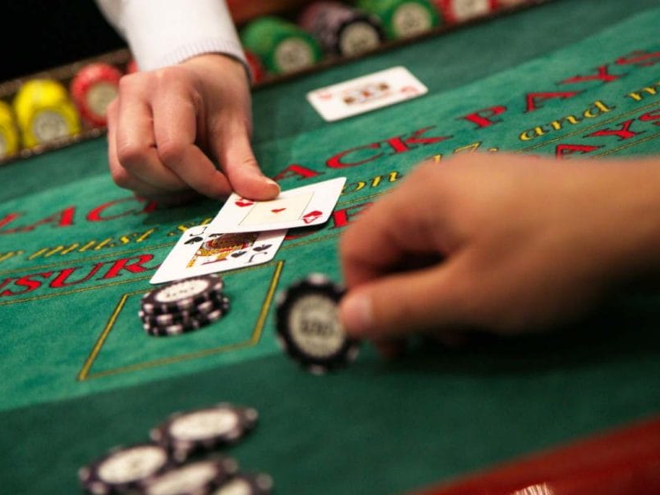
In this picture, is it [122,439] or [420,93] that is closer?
[122,439]

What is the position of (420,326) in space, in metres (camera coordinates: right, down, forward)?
(0.11, 0.10, 1.01)

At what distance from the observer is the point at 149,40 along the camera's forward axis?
2.59m

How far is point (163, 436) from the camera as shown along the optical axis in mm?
1043

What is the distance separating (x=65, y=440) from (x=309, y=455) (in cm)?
41

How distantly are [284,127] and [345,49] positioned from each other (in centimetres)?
88

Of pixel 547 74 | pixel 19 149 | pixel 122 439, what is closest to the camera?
pixel 122 439

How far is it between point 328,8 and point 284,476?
3.05 meters

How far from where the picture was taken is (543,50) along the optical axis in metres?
2.52

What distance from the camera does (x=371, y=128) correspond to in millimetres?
2276

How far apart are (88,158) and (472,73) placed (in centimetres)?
140

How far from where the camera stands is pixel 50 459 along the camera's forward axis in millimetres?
1130

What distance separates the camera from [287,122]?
8.54ft

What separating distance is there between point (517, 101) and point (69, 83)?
2.76m

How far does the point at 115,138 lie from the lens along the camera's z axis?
2.06 metres

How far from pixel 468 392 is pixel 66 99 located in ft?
10.1

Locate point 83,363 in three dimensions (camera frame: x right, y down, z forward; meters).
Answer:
(-0.42, 0.20, 1.37)

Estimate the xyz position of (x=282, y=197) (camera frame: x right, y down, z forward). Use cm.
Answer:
(-11, -12, 186)

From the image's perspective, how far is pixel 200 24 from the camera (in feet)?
8.07

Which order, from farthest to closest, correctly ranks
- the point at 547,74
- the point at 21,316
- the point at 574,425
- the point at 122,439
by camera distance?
the point at 547,74
the point at 21,316
the point at 122,439
the point at 574,425

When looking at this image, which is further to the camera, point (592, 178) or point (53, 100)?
point (53, 100)

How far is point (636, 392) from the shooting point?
0.89 m
